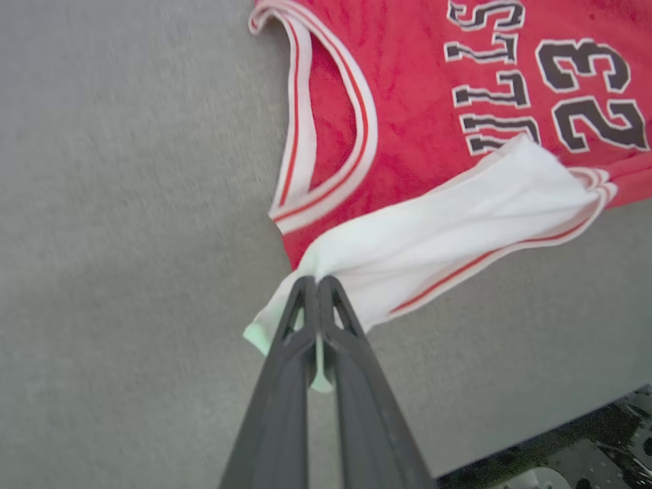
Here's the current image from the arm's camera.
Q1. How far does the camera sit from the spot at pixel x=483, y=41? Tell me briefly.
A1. The depth of the spot at pixel x=483, y=41 is 0.244 m.

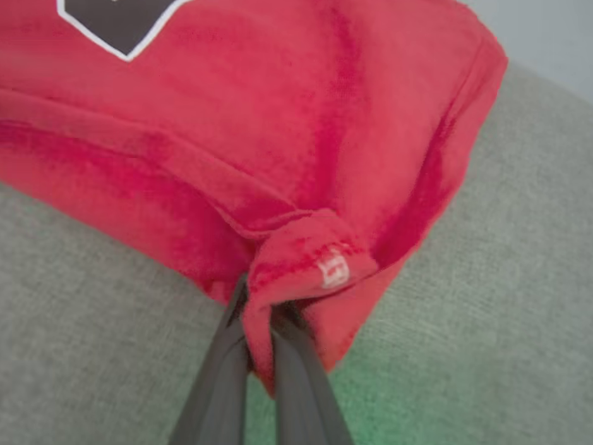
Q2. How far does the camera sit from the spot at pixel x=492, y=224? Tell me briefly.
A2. The depth of the spot at pixel x=492, y=224 is 0.161 m.

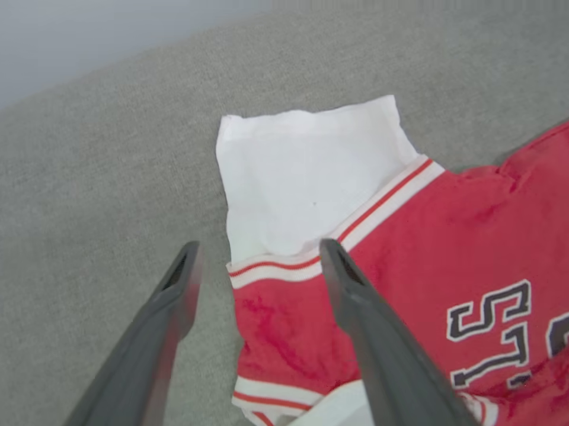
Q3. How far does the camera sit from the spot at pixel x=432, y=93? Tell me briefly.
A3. The depth of the spot at pixel x=432, y=93 is 0.254 m.

